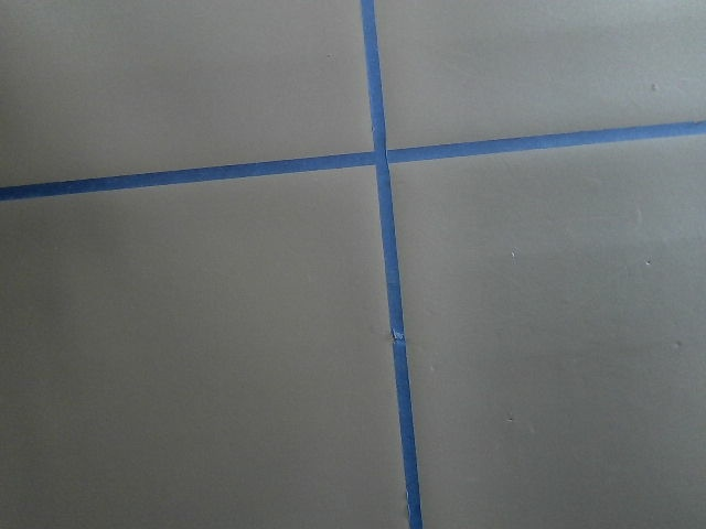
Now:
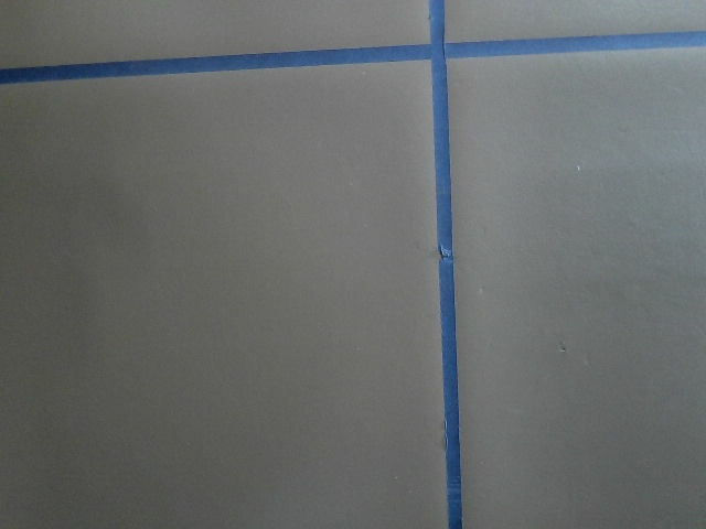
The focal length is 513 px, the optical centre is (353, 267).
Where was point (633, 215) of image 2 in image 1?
[566, 294]
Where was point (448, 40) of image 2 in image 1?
[389, 147]
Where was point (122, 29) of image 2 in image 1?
[99, 149]
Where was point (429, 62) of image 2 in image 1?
[374, 167]
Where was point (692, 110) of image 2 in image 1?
[611, 198]
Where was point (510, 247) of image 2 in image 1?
[456, 328]
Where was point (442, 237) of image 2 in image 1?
[394, 322]
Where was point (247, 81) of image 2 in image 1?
[212, 190]
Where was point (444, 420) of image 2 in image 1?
[405, 490]
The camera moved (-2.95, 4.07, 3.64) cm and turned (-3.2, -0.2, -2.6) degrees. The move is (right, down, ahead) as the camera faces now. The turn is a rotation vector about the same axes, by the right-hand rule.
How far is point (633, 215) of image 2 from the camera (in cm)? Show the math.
In image 1: (566, 294)
Lens distortion: small
With the camera's turn undone = (566, 294) rotated by (3.2, 0.2, 2.6) degrees = (567, 275)
Shift in x = 567 - 633 = -66 px
Pixels from centre = 567 - 353 = 214 px
Depth = (focal length * move right - pixels from centre * move ahead) / shift = (513 * (-2.95) - 214 * 3.64) / (-66) = (-1513.35 - 778.96) / (-66) = -2292.31 / (-66) = 34.7 cm
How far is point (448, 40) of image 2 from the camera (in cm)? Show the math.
In image 1: (389, 147)
Lens distortion: small
With the camera's turn undone = (389, 147) rotated by (3.2, 0.2, 2.6) degrees = (397, 118)
Shift in y = 118 - 40 = 78 px
Pixels from centre = 118 - 267 = -149 px
Depth = (focal length * move down - pixels from centre * move ahead) / shift = (513 * 4.07 - (-149) * 3.64) / 78 = (2087.91 - (-542.36)) / 78 = 2630.27 / 78 = 33.7 cm
